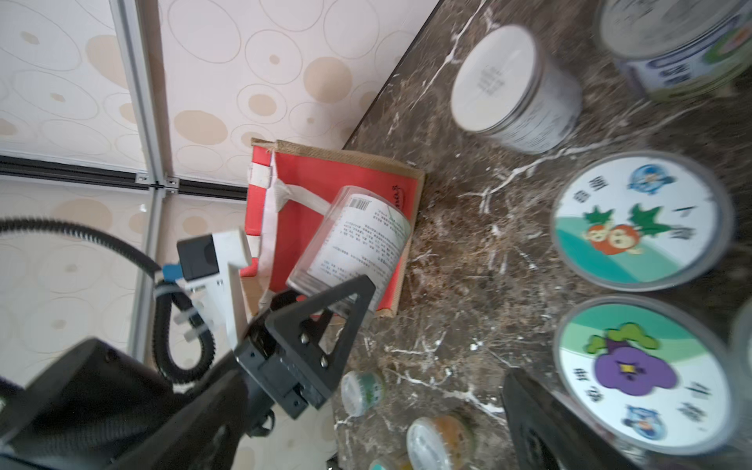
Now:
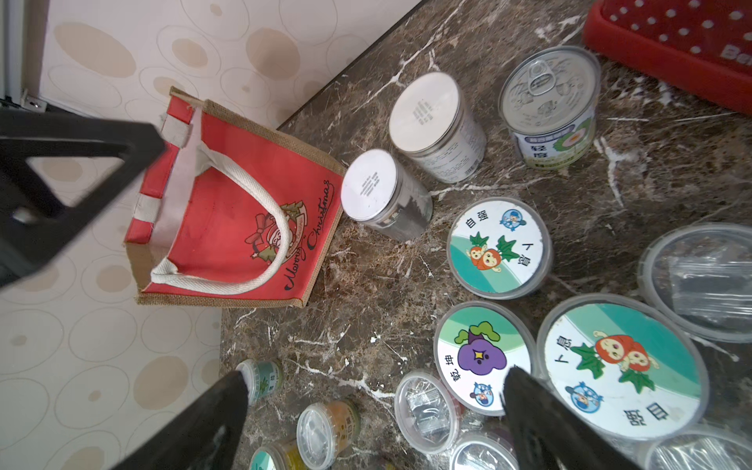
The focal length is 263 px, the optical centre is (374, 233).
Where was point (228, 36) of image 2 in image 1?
[288, 78]
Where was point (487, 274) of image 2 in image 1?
[621, 259]
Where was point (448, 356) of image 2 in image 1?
[579, 370]
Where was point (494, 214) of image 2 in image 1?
[616, 178]
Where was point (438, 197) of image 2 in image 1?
[527, 174]
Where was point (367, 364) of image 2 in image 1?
[472, 374]
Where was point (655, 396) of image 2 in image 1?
out of view
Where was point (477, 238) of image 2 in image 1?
[595, 214]
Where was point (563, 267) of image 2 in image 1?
[750, 229]
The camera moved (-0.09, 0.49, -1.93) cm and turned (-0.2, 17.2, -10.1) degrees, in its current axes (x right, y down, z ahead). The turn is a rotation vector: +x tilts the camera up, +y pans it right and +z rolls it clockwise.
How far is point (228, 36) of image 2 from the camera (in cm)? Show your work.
In image 1: (288, 78)
Lens distortion: small, but non-square pixels can throw off triangulation
Estimated depth ≈ 50.0 cm
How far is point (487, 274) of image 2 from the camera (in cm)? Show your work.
In image 1: (621, 259)
Lens distortion: small
Corrected for the turn = (621, 259) rotated by (0.2, -17.2, 10.1) degrees = (496, 282)
Parallax in x = 496 − 487 = 9 px, too small to triangulate
Estimated depth ≈ 22.7 cm
